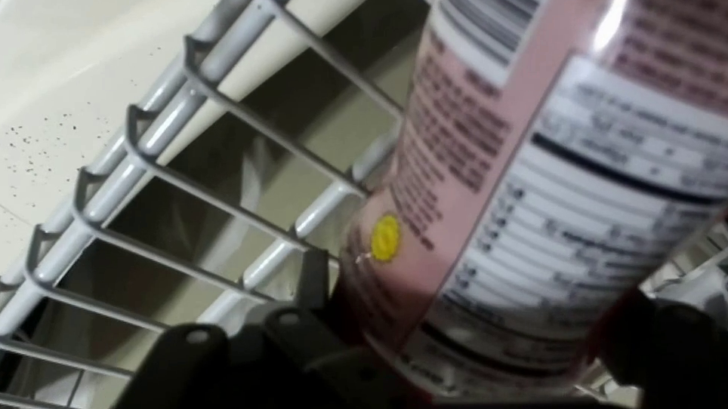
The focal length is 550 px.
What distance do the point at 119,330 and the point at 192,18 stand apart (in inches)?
28.12

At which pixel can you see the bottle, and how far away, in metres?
(528, 173), 0.094 metres

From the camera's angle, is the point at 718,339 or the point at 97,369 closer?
the point at 718,339

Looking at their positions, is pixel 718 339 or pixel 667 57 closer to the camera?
pixel 667 57

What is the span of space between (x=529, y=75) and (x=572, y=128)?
0.036 ft

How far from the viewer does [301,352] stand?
10.6 cm

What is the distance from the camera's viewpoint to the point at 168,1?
306 millimetres

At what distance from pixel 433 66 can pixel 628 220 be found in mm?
43

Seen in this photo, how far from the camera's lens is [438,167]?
10.6 centimetres

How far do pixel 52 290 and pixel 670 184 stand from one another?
15.2 cm

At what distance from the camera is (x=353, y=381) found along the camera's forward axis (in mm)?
91

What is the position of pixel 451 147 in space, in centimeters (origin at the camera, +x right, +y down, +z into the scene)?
(1.6, -1.0, 10.2)

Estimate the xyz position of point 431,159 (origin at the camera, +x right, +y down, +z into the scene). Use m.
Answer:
(0.013, -0.009, 0.107)

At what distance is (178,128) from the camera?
0.135 m

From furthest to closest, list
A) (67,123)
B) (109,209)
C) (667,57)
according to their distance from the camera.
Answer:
(67,123) → (109,209) → (667,57)

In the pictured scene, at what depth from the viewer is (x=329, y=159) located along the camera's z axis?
0.674m

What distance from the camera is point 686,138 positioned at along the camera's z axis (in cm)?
8.5

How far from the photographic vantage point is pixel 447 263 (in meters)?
0.111
